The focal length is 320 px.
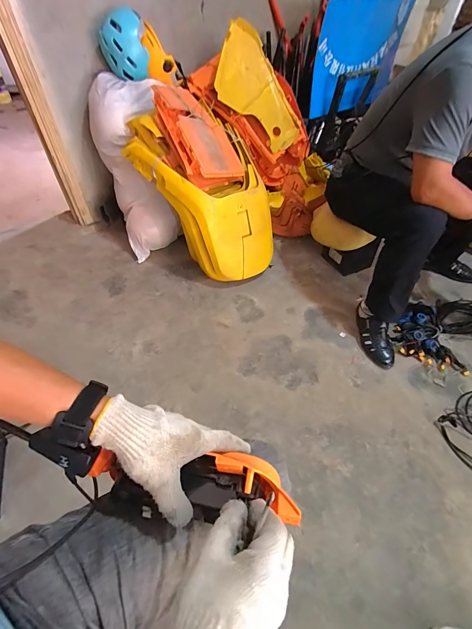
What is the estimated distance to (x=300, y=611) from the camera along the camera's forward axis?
0.69 m

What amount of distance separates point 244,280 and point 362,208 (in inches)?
20.83

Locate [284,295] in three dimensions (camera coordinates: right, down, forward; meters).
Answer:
(0.206, -0.082, 1.331)

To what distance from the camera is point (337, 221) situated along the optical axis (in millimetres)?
1249

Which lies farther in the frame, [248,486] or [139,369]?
[139,369]

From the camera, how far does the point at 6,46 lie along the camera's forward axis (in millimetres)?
1147

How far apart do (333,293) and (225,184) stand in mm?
626

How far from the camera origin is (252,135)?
1.50 m

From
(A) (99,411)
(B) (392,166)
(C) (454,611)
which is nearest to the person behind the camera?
(A) (99,411)

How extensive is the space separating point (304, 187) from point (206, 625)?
166.4 cm

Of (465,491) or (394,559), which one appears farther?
(465,491)

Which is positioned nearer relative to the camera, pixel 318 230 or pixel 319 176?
pixel 318 230

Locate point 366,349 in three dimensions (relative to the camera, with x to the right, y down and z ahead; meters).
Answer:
(0.461, 0.125, 1.114)

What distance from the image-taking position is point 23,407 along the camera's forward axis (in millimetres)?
304

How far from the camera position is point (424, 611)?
2.209 feet

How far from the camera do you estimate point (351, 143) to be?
107.8cm

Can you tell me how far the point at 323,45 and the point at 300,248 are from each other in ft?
3.77

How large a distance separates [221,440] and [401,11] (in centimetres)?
239.8

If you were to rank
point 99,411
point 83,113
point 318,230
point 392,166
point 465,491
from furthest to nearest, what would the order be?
point 83,113, point 318,230, point 392,166, point 465,491, point 99,411

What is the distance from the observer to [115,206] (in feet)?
5.09

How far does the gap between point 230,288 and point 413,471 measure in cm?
88.3

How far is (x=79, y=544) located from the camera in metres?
0.36

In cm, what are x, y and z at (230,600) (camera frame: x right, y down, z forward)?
(-0.4, 23.3, 25.7)
